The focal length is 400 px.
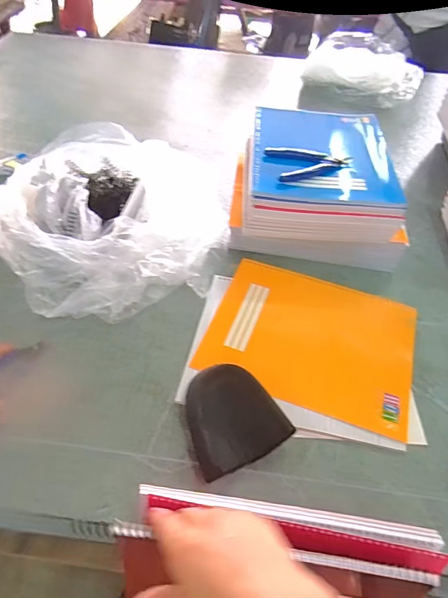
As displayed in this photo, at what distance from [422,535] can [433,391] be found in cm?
18.7

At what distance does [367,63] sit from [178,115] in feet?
1.85

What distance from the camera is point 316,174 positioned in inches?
21.63

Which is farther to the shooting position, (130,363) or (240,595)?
(130,363)

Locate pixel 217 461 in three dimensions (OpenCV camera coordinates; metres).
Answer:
(-0.006, 0.151, 0.368)

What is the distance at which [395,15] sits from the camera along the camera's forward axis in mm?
1562

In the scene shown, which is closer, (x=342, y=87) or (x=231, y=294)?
(x=231, y=294)

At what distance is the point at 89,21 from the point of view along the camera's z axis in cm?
213.7

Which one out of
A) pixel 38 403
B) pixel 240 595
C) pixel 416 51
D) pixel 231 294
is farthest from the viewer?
pixel 416 51

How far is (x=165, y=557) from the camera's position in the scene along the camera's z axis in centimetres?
25.2

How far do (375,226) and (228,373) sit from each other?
0.29 m

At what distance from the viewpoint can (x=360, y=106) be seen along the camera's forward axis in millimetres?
995

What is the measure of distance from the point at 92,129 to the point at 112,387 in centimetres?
44.2

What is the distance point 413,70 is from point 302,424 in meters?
1.06

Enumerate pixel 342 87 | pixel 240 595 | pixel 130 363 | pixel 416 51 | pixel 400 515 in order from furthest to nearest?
pixel 416 51
pixel 342 87
pixel 130 363
pixel 400 515
pixel 240 595

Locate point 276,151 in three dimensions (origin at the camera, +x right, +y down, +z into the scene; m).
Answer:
(0.076, -0.215, 0.579)

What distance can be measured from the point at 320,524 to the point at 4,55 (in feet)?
4.59

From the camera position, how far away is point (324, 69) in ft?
3.32

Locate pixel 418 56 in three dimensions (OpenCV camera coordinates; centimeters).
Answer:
(80.4, -100.1, 163.8)

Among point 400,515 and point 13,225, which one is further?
point 13,225

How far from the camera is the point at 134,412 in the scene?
0.44 meters

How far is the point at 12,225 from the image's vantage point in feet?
1.63

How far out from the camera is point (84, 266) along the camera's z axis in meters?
0.49
